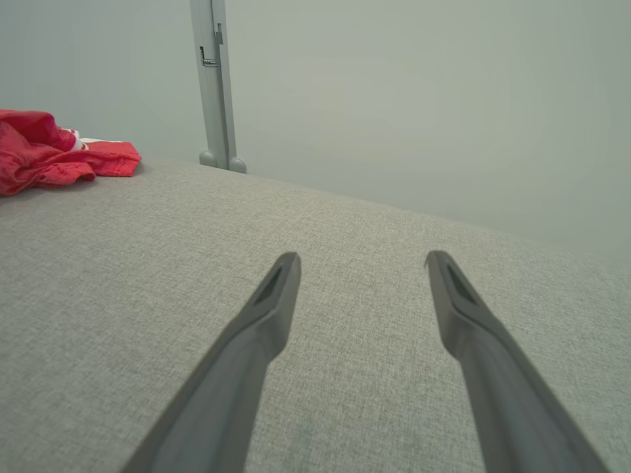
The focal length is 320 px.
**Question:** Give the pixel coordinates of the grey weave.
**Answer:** x=352, y=216

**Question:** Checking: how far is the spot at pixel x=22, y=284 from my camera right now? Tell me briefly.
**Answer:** That's 202 mm.

